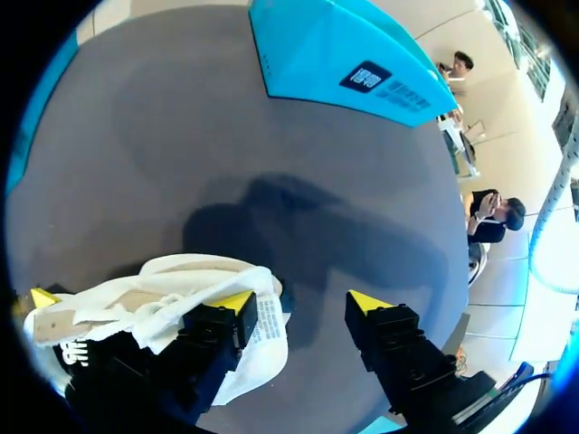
Determine whether the spot at pixel [157, 240] or the spot at pixel [358, 79] is closer to the camera.
1. the spot at pixel [358, 79]
2. the spot at pixel [157, 240]
=> 2.
Determine whether the spot at pixel [249, 84] or the spot at pixel [411, 100] is closer to the camera.
1. the spot at pixel [411, 100]
2. the spot at pixel [249, 84]
=> 2.
depth from camera for the spot at pixel [255, 180]
1. 17.8 centimetres
2. 10.3 centimetres
=> 1.
